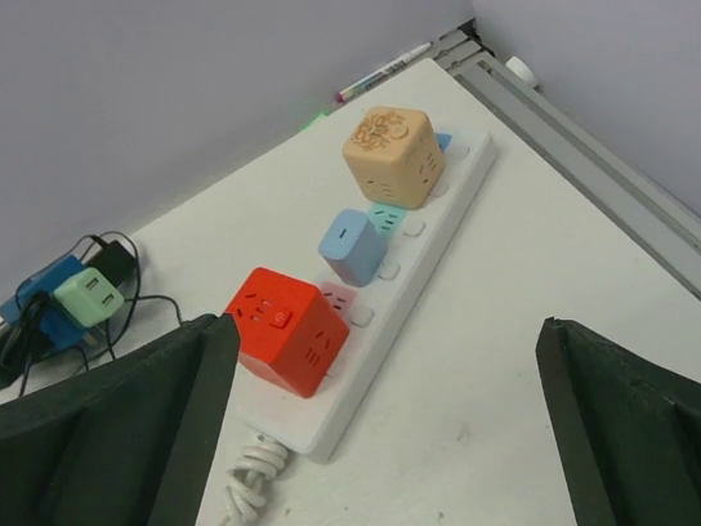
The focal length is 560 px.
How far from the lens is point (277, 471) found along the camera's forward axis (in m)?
0.404

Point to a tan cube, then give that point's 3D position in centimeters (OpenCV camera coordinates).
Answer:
(393, 154), at (3.3, -8.1, 41.4)

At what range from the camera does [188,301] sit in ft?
1.778

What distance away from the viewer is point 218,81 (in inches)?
22.93

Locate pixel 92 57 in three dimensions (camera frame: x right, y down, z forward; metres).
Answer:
(-0.233, -0.186, 0.521)

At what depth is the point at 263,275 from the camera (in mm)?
393

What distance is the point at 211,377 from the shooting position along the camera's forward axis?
0.139 meters

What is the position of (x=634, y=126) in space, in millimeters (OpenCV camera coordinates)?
(238, -114, 447)

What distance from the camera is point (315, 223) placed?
0.534 meters

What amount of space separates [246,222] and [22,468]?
1.685 ft

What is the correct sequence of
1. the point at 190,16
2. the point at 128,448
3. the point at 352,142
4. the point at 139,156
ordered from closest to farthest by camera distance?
the point at 128,448, the point at 352,142, the point at 190,16, the point at 139,156

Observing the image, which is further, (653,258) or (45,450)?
(653,258)

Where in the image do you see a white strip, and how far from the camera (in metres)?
[389,298], 0.417 metres

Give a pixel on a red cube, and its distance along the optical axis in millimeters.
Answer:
[285, 330], 360 millimeters

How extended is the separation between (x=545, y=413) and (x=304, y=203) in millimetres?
307

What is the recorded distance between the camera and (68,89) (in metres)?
0.534

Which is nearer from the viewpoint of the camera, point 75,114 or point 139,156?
point 75,114

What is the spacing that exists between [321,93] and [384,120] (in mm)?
225

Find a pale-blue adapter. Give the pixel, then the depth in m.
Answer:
(351, 245), 0.404 m

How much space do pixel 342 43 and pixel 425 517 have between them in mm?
476

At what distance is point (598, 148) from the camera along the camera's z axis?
0.467 m
